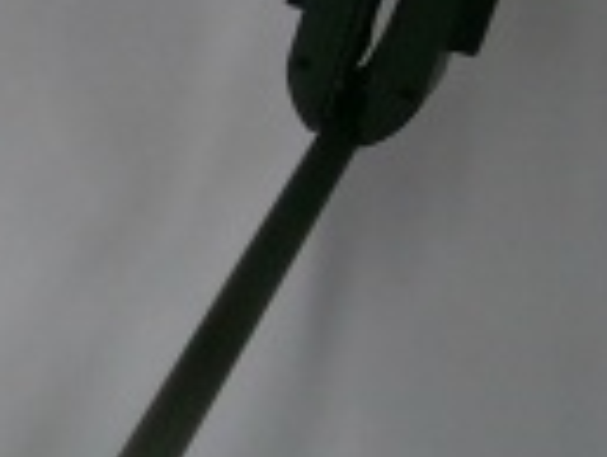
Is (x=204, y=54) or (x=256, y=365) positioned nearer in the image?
(x=256, y=365)

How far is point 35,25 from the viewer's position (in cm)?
26.5

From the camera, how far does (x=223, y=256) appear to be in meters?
0.234

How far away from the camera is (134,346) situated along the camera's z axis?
0.215 metres

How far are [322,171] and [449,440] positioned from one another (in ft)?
0.226

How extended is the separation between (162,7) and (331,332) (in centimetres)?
10.5

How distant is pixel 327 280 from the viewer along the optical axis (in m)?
0.237

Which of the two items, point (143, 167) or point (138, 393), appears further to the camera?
point (143, 167)

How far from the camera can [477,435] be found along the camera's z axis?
0.221 metres

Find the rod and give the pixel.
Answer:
[218, 341]

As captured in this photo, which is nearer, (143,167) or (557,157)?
(143,167)

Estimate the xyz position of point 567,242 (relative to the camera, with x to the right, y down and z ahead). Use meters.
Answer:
(0.058, 0.004, 0.256)

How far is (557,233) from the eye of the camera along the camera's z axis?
10.15 inches

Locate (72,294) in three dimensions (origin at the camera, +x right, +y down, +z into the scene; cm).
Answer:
(-5.0, 1.4, 22.0)

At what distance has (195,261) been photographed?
0.232m

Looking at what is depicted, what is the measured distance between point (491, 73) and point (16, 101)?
12.2 centimetres

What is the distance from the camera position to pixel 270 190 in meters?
0.249

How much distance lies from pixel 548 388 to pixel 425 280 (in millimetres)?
35
